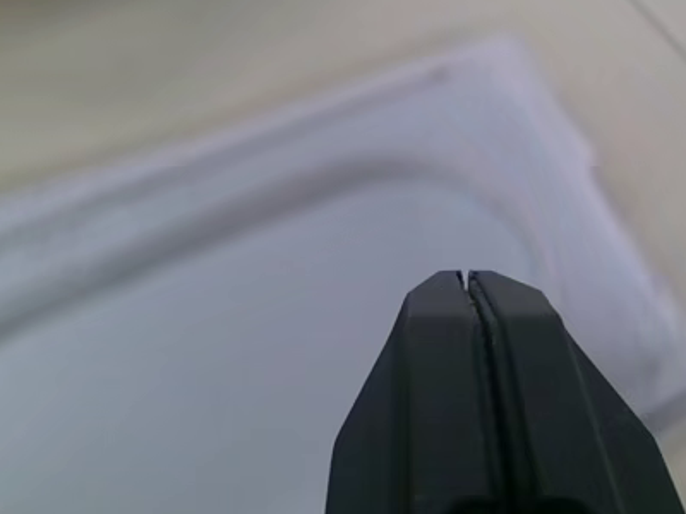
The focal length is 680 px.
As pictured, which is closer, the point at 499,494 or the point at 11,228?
the point at 499,494

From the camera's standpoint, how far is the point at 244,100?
17.5 cm

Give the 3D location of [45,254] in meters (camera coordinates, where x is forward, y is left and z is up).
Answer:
(0.152, 0.064, 0.001)

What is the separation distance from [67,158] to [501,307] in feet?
0.41

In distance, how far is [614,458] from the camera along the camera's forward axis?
60 millimetres

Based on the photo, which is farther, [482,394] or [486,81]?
[486,81]

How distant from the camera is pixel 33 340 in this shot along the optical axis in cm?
14.4

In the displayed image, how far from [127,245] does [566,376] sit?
0.368ft

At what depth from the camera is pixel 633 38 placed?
0.661 feet

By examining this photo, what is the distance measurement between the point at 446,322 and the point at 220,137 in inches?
4.30

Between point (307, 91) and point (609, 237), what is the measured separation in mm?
86

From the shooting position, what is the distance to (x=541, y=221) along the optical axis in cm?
16.5

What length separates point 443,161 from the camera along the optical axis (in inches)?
6.68

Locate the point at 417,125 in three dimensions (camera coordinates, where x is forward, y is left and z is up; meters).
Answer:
(0.174, -0.020, 0.034)

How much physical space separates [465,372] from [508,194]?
108mm

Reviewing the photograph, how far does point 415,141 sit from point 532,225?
3.6cm

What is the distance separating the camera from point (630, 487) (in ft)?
0.19

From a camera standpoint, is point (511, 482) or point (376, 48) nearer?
point (511, 482)

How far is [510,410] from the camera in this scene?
64 millimetres

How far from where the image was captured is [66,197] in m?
0.16

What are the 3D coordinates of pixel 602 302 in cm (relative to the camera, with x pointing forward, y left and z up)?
(15.6, -6.2, -1.1)
